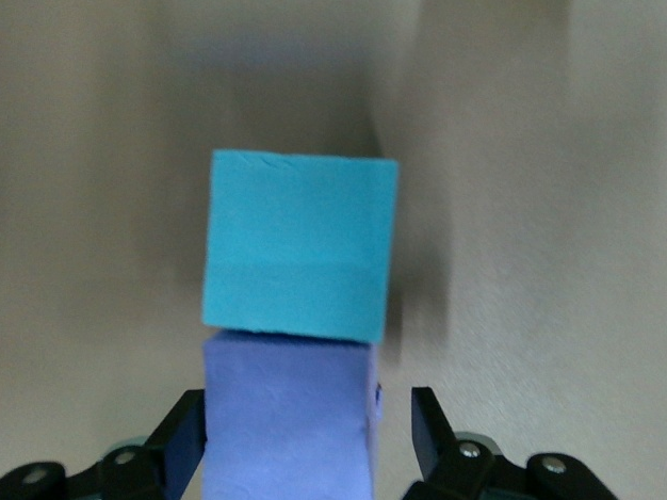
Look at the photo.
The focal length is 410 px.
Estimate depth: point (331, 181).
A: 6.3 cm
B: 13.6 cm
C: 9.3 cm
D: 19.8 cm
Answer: B
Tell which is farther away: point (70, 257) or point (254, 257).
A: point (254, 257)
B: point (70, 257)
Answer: B
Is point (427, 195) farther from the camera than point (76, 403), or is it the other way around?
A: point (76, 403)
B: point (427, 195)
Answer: A
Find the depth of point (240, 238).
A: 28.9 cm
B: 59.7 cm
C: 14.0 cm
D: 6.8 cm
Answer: C
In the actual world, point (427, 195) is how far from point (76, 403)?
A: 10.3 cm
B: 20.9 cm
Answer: B
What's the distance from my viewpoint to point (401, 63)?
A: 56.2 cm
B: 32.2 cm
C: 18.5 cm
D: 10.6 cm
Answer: C
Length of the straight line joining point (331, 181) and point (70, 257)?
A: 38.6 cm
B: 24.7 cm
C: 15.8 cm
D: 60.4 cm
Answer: C
